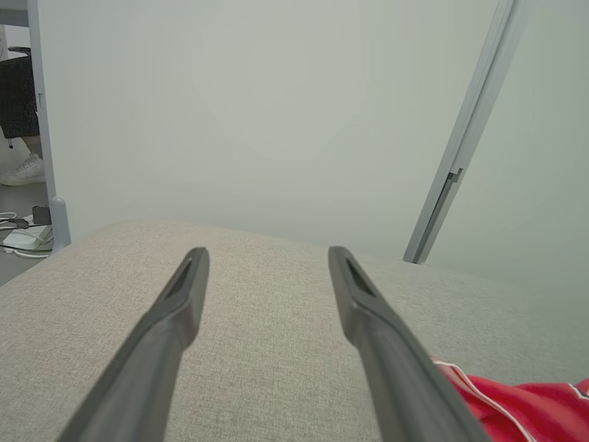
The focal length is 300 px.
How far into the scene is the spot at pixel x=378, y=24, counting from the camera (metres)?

Approximately 0.569 metres.

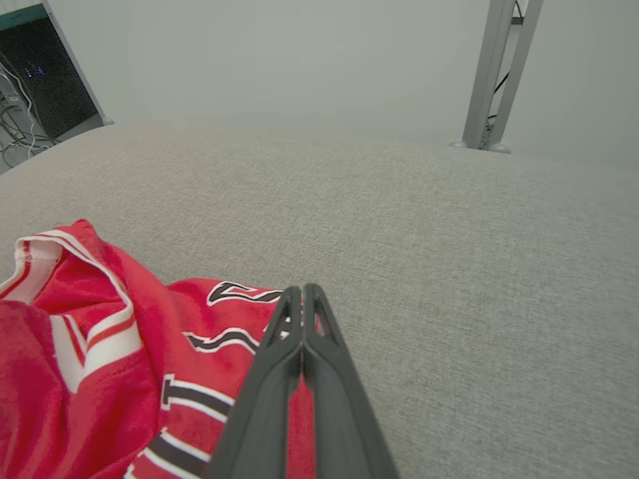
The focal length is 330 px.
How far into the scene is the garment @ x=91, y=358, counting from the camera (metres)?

Approximately 0.118 metres.

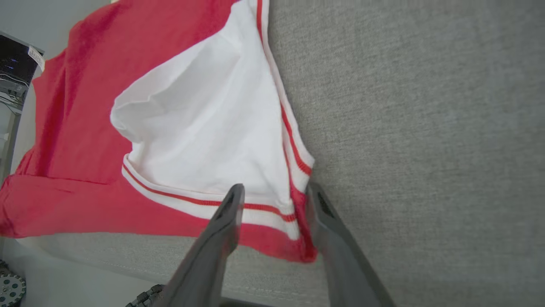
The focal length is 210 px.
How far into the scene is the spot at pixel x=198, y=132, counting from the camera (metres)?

Approximately 0.159 metres.

